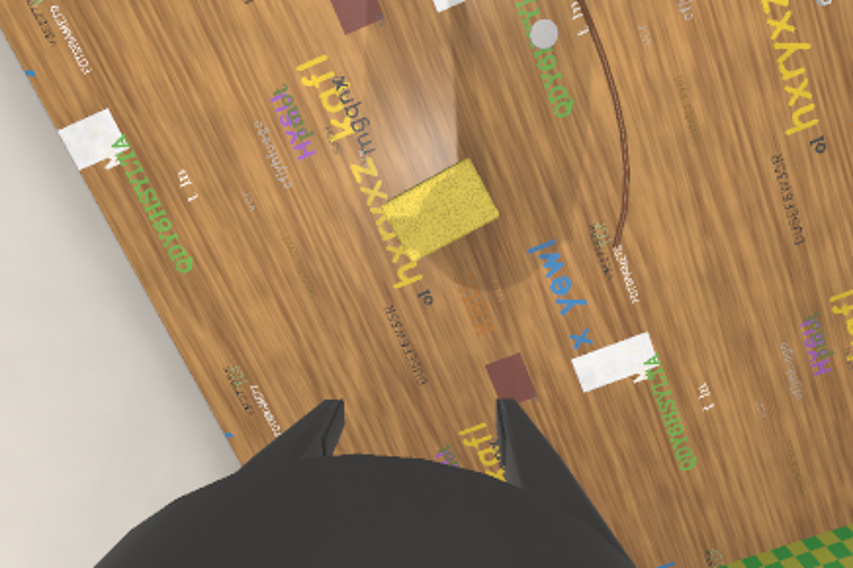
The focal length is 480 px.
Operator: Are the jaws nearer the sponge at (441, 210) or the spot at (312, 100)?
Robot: the sponge at (441, 210)
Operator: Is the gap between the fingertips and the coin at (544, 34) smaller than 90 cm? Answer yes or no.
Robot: yes
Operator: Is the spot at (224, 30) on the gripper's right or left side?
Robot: left
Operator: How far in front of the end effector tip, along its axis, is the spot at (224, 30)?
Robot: roughly 33.1 cm
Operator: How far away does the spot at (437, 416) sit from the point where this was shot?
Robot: roughly 49.1 cm
